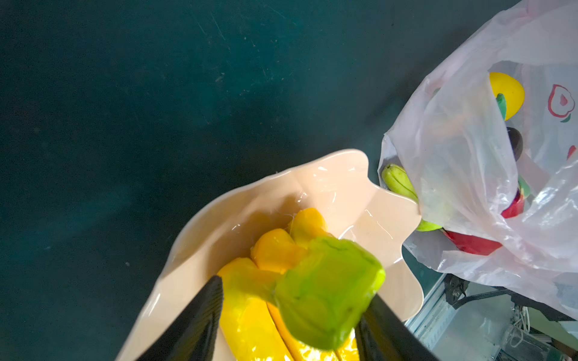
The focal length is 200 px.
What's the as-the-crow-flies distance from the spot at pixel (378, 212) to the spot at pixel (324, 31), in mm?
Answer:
About 160 millimeters
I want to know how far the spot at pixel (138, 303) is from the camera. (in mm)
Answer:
About 141 millimeters
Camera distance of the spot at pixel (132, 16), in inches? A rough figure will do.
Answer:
About 5 inches
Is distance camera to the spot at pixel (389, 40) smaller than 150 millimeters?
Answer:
Nope
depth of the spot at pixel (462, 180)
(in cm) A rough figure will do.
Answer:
About 15 centimeters
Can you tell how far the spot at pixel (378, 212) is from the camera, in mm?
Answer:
About 183 millimeters
